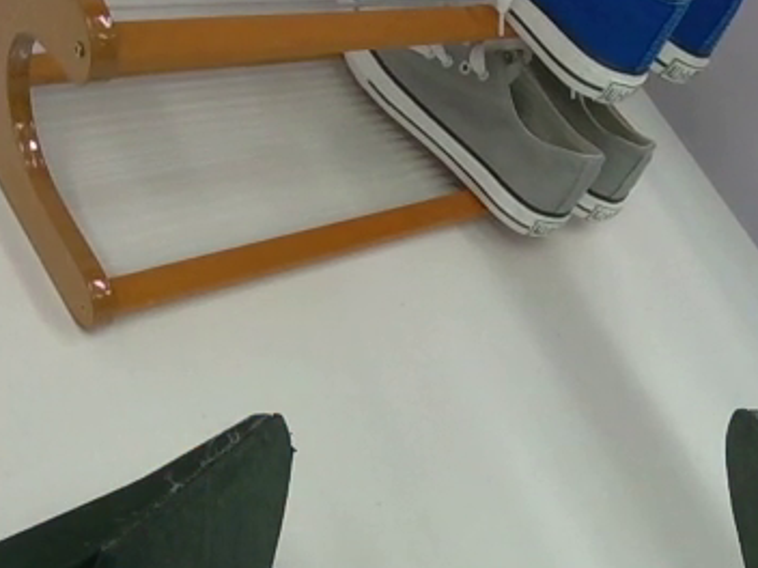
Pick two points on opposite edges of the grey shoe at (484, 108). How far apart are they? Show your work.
Real span: about 8.9 cm
Opposite edges: (439, 156), (526, 66)
Apparent span = sqrt((526 - 439)^2 + (156 - 66)^2) = 125 px
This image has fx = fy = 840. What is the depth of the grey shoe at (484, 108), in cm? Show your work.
Distance = focal length * real span / apparent span = 840 * 8.9 / 125 = 59.8 cm
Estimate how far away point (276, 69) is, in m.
0.627
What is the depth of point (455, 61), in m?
0.603
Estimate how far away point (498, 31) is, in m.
0.501
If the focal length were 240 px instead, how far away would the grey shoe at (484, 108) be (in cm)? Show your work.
Distance = focal length * real span / apparent span = 240 * 8.9 / 125 = 17.1 cm
